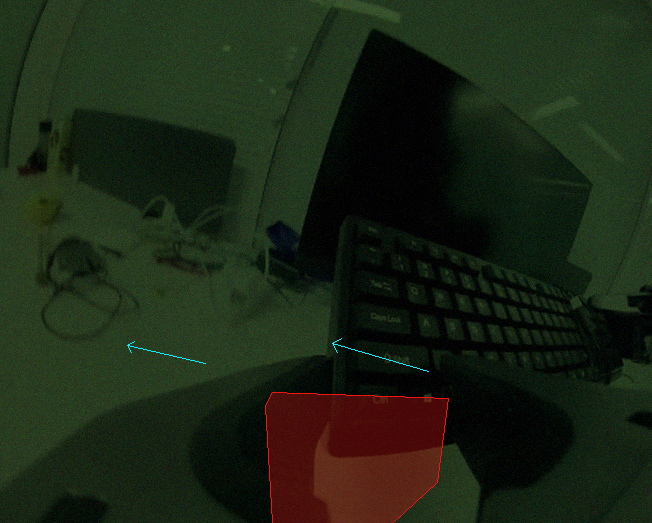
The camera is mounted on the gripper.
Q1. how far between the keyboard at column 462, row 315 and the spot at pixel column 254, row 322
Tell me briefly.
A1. 0.339 m or so.

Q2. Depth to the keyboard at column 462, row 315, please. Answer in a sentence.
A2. The keyboard at column 462, row 315 sits about 0.101 m away.

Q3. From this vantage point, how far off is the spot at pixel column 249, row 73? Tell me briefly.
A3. Roughly 0.486 m.

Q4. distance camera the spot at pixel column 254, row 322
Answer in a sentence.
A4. It's about 0.375 m away.

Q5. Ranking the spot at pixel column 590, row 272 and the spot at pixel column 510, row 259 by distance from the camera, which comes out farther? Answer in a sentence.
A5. It's the spot at pixel column 590, row 272.

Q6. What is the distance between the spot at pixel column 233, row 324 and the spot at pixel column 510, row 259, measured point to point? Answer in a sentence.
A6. I'd say 0.513 m.

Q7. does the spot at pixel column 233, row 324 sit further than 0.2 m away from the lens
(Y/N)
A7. Y

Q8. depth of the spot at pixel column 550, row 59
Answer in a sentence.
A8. The spot at pixel column 550, row 59 sits about 0.291 m away.

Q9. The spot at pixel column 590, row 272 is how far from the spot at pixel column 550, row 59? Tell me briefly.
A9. 0.689 m

